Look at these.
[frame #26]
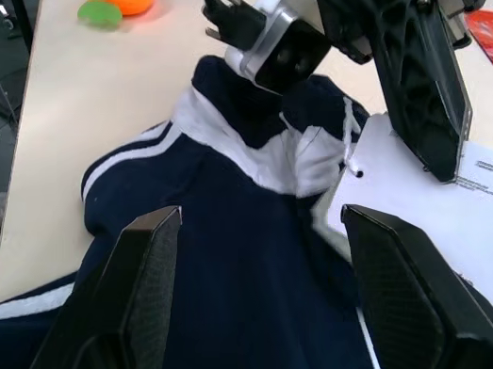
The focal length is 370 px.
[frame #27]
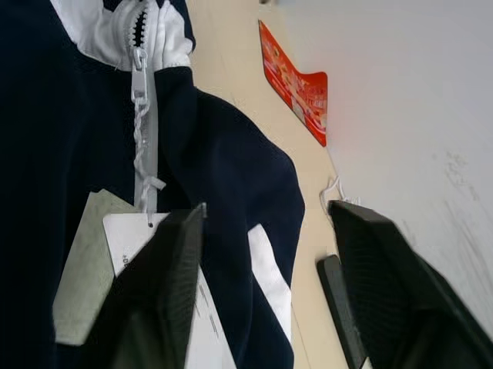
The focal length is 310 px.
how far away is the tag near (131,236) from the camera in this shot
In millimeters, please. 151 millimeters.
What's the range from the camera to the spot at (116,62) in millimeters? 193 millimeters.
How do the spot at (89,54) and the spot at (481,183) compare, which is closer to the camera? The spot at (89,54).
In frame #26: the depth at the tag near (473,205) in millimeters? 155 millimeters.
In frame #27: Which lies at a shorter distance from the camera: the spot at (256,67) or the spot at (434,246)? The spot at (256,67).
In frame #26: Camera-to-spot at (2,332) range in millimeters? 155 millimeters.
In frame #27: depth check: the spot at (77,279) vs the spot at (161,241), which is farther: The spot at (77,279).
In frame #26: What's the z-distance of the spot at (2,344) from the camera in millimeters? 151 millimeters.
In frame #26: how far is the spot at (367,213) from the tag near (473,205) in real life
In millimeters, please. 87 millimeters.
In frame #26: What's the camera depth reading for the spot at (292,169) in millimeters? 234 millimeters.
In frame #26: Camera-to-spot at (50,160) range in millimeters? 266 millimeters.
